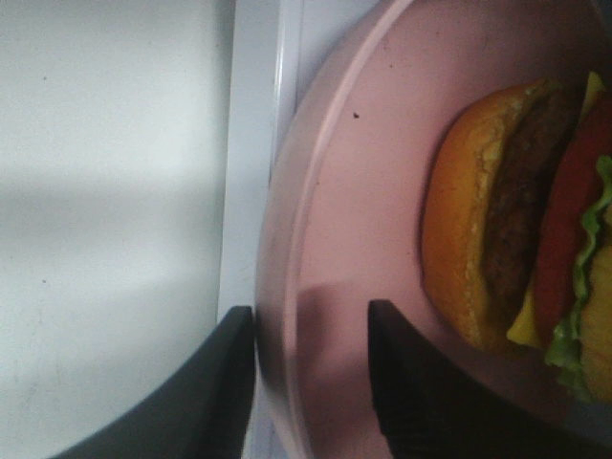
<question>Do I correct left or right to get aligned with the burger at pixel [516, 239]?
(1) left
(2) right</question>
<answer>(2)</answer>
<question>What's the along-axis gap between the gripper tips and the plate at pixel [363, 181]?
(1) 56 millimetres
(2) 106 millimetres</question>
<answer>(1)</answer>
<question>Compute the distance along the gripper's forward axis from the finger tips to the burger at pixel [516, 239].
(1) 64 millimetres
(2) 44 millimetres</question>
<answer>(2)</answer>
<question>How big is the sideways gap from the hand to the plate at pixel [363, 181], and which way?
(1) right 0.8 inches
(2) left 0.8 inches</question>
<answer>(1)</answer>
